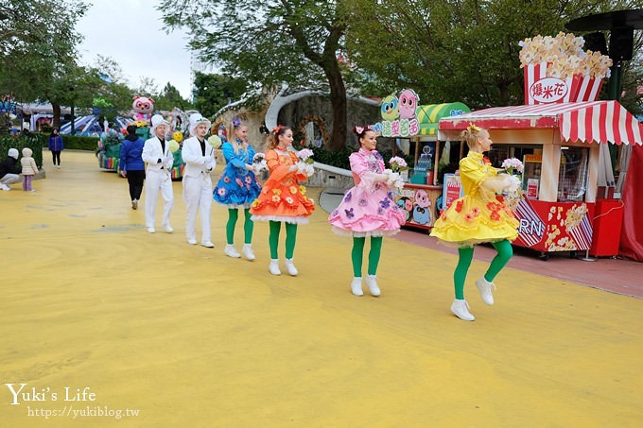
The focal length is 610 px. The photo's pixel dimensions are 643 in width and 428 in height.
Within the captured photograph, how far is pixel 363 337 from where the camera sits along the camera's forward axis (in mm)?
4629

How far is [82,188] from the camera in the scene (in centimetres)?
1546

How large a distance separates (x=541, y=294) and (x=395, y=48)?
28.7 ft

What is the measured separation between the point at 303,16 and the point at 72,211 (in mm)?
10237

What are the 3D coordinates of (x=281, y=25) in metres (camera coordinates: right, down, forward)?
(-1.34, -6.27, 20.36)

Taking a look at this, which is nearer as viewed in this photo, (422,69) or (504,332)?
(504,332)

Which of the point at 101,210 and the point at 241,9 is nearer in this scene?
the point at 101,210

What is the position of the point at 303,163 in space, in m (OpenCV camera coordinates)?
(-0.19, -0.53, 6.41)

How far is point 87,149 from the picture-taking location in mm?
43406

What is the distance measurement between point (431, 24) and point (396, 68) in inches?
65.3

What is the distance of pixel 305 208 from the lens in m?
6.59

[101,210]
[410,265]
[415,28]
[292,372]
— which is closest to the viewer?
[292,372]

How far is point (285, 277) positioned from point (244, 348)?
95.8 inches

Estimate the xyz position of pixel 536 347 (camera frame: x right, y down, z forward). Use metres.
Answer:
(1.64, 1.02, 4.66)

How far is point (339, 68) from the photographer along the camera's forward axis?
71.5ft

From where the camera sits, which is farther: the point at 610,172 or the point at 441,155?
the point at 441,155

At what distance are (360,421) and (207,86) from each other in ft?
151

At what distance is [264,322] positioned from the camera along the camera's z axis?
488 centimetres

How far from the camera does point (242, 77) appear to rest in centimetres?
2130

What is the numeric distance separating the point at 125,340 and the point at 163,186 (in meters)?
5.22

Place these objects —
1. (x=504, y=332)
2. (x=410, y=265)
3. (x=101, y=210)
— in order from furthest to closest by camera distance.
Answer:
(x=101, y=210), (x=410, y=265), (x=504, y=332)

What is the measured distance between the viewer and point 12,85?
21.3m

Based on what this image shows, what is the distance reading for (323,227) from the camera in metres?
10.9
